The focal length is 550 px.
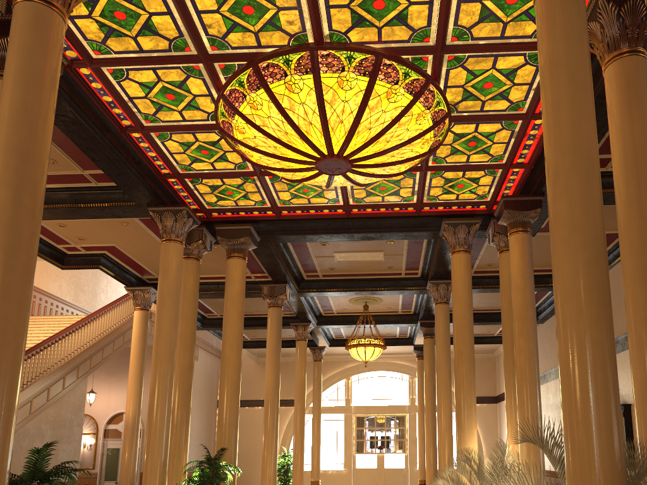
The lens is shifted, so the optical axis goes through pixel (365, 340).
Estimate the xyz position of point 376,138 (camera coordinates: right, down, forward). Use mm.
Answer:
(87, -2403, 6541)

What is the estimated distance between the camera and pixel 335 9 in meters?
5.27

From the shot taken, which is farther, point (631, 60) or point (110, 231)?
point (110, 231)

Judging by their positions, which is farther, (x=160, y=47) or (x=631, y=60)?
(x=160, y=47)

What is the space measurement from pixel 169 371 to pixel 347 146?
436cm

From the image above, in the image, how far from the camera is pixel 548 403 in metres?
17.0

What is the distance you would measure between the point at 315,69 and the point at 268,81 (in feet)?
1.89

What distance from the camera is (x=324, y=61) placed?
573cm

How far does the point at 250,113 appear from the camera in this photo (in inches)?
251

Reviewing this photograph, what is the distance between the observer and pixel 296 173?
741 centimetres

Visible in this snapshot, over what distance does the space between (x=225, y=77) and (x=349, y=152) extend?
1633mm

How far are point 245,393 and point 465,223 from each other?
1833cm

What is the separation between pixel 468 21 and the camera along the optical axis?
17.8 ft

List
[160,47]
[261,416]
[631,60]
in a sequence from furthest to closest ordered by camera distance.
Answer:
[261,416]
[160,47]
[631,60]

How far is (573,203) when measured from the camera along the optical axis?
3602mm

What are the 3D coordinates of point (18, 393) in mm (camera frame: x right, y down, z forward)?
(-2352, 357, 3713)

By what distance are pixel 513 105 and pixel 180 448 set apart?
7.06 metres

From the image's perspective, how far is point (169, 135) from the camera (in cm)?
734

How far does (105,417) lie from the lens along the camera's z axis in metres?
19.3

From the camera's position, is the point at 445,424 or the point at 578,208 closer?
the point at 578,208

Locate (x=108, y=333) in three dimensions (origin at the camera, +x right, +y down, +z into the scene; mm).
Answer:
(-7237, -202, 15416)

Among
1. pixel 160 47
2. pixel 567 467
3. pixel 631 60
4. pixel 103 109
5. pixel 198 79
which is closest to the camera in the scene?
pixel 567 467

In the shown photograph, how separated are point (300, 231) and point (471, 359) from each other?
388 centimetres
